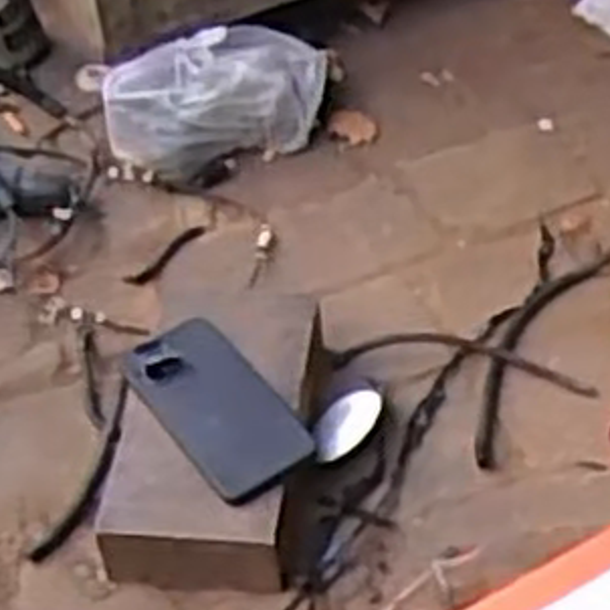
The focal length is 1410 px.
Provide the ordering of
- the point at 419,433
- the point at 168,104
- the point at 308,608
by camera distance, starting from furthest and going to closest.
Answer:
the point at 168,104
the point at 419,433
the point at 308,608

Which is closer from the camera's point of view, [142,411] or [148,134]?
[142,411]

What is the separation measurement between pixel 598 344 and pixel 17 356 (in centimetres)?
43.4

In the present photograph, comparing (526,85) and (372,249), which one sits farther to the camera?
(526,85)

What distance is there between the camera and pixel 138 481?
91.9 centimetres

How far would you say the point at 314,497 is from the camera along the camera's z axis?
3.159ft

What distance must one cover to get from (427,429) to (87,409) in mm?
245

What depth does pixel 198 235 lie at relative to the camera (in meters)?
1.148

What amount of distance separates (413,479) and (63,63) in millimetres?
532

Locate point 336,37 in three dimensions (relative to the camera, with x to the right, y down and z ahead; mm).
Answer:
(28, -243, 1268)

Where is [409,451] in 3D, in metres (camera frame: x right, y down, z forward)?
(0.073, 0.102, 0.996)

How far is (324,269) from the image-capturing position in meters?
1.109

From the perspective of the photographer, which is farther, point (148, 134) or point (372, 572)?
point (148, 134)

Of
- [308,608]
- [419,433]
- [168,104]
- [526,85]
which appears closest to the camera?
[308,608]

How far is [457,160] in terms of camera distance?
3.916 feet

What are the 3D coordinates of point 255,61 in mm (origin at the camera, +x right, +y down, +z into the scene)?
(-41, -200, 1147)

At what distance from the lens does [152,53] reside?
1.136 metres

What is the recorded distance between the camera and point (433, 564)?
90.8 cm

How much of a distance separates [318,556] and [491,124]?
1.502ft

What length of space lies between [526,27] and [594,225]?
0.857 feet

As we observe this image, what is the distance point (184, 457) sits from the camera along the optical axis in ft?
3.028

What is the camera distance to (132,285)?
1.096m

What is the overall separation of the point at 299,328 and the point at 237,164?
0.717ft
